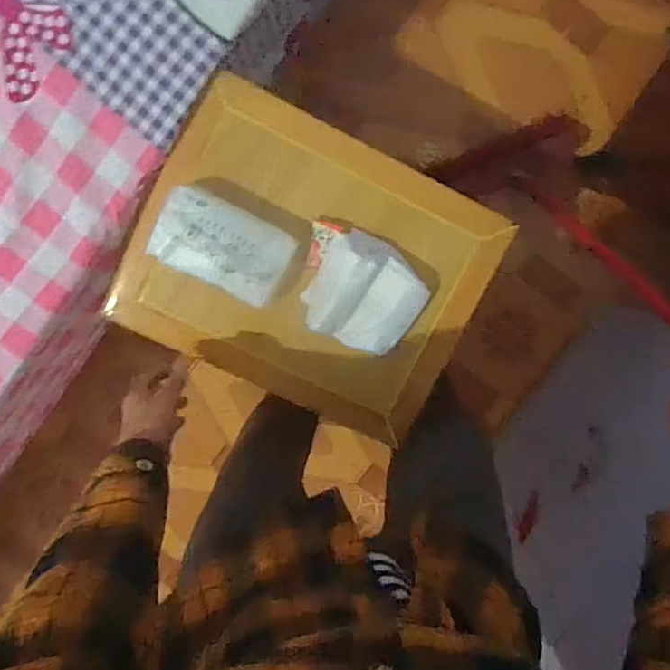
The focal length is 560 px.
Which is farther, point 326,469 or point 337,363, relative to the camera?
point 326,469

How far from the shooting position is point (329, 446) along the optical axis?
1.28 metres

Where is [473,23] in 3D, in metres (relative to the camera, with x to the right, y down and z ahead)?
(0.276, -0.621, 1.054)

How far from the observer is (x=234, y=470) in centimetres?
98.7

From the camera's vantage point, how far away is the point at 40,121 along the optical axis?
63.7cm

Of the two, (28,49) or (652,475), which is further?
(652,475)

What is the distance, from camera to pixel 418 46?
105.4 cm

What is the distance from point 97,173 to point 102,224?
61 millimetres

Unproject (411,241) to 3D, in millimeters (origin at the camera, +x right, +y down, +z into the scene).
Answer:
(102, -125, 723)

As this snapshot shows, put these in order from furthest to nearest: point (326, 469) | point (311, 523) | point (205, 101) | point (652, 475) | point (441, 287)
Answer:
point (326, 469) > point (652, 475) > point (441, 287) > point (205, 101) > point (311, 523)

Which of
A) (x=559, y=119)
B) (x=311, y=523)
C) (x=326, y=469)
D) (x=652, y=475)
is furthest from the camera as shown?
(x=326, y=469)

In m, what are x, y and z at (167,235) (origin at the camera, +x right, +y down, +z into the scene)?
(-0.191, -0.115, 0.639)

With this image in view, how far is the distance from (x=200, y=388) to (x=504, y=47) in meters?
0.94

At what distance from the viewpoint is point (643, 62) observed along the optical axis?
1.07 meters

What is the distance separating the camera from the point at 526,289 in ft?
3.94

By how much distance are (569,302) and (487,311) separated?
172mm

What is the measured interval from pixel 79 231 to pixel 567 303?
3.135 feet

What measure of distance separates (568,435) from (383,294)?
55.3 centimetres

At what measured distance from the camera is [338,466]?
4.198 ft

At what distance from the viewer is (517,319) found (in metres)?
1.23

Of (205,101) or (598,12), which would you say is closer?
(205,101)

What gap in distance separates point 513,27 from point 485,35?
0.06 metres

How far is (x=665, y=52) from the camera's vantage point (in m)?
1.04
